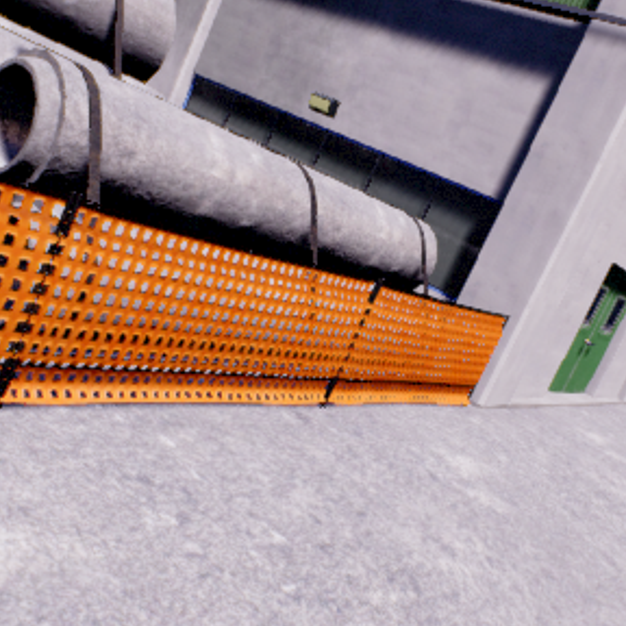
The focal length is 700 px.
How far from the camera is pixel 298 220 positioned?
271 inches

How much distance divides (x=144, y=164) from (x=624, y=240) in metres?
8.28

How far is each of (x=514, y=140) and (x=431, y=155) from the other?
4.11 ft

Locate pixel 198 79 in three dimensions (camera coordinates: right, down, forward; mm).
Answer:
(-2072, -4383, 13242)

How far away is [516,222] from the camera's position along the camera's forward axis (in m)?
8.74

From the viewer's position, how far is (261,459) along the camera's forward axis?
15.7ft

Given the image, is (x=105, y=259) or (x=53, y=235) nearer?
(x=53, y=235)

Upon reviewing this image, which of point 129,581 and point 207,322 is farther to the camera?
point 207,322

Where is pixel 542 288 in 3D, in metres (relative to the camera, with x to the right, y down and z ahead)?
(2.92, -0.32, 8.54)

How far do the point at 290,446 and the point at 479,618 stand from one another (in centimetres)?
176

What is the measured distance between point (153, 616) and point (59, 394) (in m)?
1.69

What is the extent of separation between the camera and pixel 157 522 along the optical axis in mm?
3638

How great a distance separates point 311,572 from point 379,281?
289 centimetres

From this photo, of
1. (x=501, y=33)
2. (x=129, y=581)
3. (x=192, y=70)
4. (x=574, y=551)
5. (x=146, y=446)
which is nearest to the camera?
(x=129, y=581)

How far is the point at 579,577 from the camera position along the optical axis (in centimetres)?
573

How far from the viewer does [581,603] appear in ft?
17.5

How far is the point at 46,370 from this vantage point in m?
4.19

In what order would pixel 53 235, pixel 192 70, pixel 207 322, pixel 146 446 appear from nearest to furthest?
pixel 53 235 < pixel 146 446 < pixel 207 322 < pixel 192 70

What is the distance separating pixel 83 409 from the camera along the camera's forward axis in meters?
4.46

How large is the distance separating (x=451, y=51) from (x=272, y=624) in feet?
28.4

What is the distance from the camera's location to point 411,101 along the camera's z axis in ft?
33.3

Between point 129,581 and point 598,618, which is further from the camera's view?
point 598,618

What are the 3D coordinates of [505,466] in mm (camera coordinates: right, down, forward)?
(2051, 1614, 7189)
